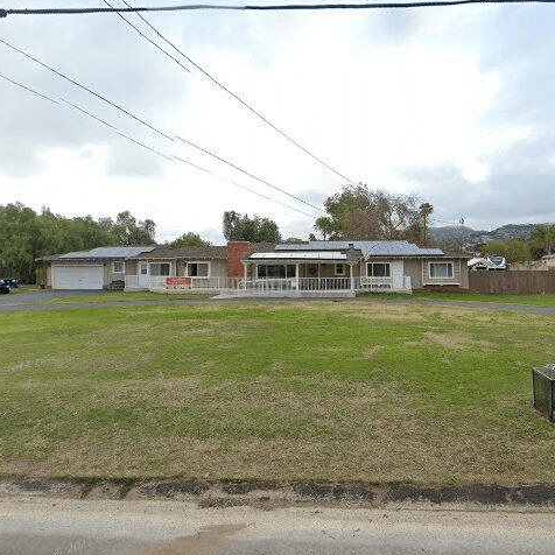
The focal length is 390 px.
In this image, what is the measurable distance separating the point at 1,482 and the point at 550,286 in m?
30.4

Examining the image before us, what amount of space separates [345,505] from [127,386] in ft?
15.2

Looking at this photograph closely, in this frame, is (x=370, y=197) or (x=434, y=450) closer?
(x=434, y=450)

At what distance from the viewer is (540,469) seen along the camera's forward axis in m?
3.79

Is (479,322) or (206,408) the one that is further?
(479,322)

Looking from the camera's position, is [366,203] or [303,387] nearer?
[303,387]

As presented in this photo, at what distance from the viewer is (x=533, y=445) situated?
424 centimetres

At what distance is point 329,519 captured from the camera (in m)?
3.29

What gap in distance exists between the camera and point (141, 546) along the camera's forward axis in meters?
3.13

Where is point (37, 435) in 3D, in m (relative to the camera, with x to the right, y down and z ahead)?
(-2.91, 1.94, 5.16)

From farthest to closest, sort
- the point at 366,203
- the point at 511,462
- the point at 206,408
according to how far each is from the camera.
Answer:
the point at 366,203, the point at 206,408, the point at 511,462

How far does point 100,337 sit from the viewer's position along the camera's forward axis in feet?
38.0

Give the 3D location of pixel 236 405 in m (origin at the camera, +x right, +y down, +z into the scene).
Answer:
(-0.58, 1.87, 5.87)

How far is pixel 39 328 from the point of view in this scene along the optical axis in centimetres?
1368

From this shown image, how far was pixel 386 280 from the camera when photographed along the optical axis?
26655mm

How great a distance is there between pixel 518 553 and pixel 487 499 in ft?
2.17

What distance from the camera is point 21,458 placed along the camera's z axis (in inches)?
182

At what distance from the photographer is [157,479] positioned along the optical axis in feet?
13.3

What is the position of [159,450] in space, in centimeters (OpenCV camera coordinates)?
(-131, 194, 460)

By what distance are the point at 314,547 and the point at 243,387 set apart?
3766 millimetres

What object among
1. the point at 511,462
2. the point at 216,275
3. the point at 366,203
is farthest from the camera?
the point at 366,203

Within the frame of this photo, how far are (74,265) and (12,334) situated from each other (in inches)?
903

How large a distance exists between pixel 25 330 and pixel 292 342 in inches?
350
